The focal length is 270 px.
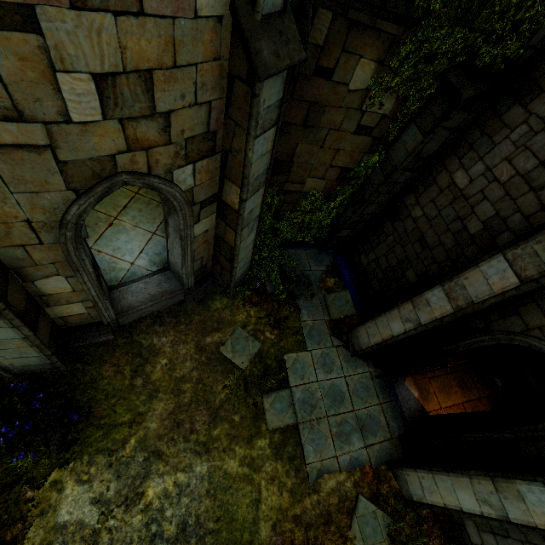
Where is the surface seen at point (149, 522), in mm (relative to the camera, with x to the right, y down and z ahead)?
(-2203, 4475, 4879)

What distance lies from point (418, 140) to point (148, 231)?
23.4ft

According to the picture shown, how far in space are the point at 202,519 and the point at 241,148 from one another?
669 cm

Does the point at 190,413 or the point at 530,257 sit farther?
the point at 190,413

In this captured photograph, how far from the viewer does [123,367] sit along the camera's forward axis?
20.0 ft

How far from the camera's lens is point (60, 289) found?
472cm

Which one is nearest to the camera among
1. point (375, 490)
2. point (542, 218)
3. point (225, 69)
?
point (225, 69)

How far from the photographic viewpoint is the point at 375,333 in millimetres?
6836

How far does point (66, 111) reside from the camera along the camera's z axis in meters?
2.68

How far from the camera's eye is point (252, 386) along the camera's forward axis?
6609 millimetres

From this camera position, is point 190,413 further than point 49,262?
Yes

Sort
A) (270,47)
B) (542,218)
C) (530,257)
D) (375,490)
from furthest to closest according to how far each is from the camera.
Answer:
(375,490)
(542,218)
(530,257)
(270,47)

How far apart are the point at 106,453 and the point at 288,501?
372 centimetres

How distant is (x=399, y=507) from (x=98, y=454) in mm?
6155

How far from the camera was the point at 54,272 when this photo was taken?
4.33 meters

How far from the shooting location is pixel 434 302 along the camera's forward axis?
17.9 feet

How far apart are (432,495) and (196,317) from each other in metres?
6.35

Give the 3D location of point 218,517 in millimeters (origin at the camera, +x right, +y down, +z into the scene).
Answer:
(-1036, 4692, 5223)

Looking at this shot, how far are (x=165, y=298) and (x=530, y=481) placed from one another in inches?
293

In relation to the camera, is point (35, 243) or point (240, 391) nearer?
point (35, 243)

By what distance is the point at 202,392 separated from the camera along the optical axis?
248 inches

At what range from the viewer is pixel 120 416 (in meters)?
5.54

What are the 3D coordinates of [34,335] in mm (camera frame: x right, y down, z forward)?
(-3821, 1019, 4375)
